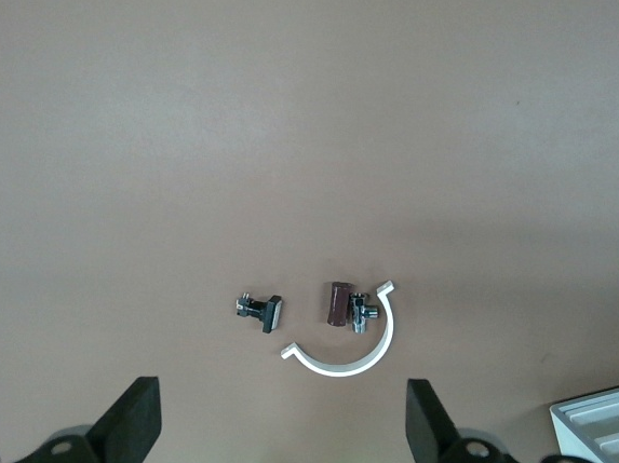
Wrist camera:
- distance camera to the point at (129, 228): 63 centimeters
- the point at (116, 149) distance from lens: 61 centimeters
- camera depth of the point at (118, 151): 61 centimeters
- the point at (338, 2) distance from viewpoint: 57 centimeters
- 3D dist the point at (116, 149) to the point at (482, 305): 59 centimeters
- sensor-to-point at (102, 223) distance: 63 centimeters
